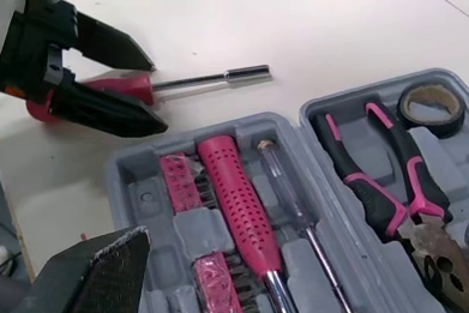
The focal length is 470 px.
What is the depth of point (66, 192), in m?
0.299
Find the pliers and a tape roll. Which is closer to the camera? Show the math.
Pliers: at (415, 224), depth: about 25.8 cm
Tape roll: at (431, 94), depth: about 32.1 cm
Depths: 25.8 < 32.1
Answer: pliers
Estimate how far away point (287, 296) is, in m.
0.238
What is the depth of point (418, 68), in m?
0.351
